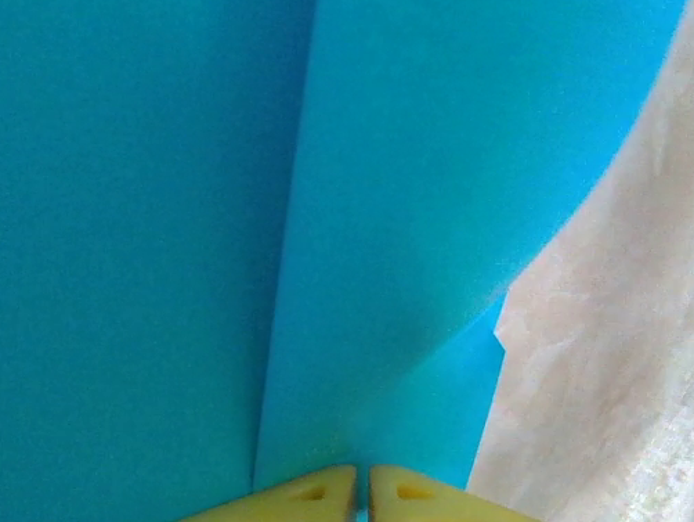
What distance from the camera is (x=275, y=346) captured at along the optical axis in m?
0.07

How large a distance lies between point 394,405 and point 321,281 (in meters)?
0.03

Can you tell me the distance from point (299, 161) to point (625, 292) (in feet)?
0.42

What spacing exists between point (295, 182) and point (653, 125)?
0.356ft

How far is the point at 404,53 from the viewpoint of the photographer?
0.202ft

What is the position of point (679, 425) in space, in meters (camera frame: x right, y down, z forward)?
(0.175, 0.087, 0.277)

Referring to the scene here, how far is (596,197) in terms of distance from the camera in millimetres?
123

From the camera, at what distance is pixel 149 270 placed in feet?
0.18

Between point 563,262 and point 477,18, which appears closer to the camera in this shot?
point 477,18

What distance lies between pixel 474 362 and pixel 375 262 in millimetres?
42

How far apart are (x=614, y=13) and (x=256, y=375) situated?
0.07 meters

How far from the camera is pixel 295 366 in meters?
0.07

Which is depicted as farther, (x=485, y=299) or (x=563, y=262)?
(x=563, y=262)

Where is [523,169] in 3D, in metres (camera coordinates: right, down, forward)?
(0.026, -0.013, 0.080)

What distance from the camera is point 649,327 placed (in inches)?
7.18

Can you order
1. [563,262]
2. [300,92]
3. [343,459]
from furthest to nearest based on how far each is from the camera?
1. [563,262]
2. [343,459]
3. [300,92]

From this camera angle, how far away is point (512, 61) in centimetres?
7.0

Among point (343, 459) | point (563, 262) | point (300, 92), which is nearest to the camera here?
point (300, 92)

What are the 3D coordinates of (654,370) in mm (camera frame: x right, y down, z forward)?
(119, 42, 206)

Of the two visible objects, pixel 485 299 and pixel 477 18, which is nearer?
pixel 477 18

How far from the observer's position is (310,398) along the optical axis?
0.07 meters

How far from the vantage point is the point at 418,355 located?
8.4 centimetres

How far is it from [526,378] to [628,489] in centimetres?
16.4
